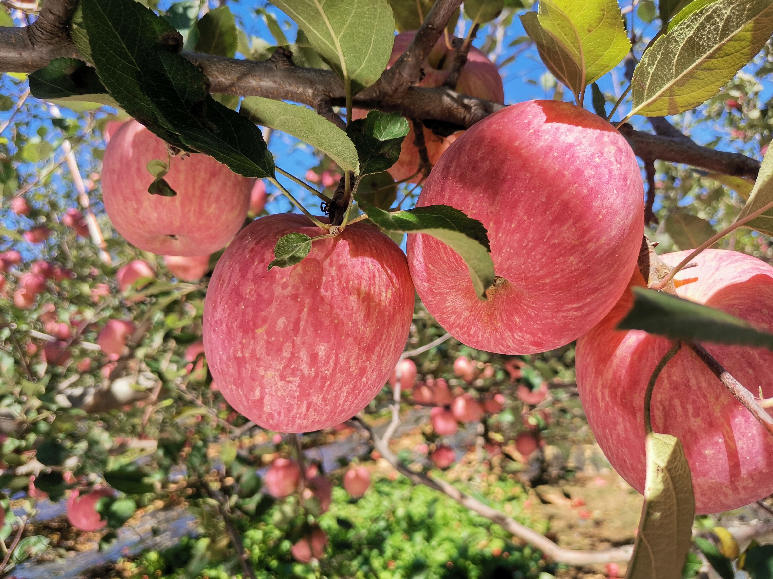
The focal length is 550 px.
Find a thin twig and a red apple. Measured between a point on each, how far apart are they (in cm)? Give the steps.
Thin twig: at (501, 516), depth: about 51.7 cm
Red apple: at (533, 228), depth: about 18.1 cm
Gap in the image plane: about 24.4 cm
Depth gap = 51.7 - 18.1 = 33.6 cm
Distance = sqrt(gap in the image plane^2 + depth gap^2) = sqrt(24.4^2 + 33.6^2) = 41.5 cm
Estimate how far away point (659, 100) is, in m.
0.203
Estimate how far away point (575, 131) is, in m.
0.191
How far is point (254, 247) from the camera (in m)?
0.216
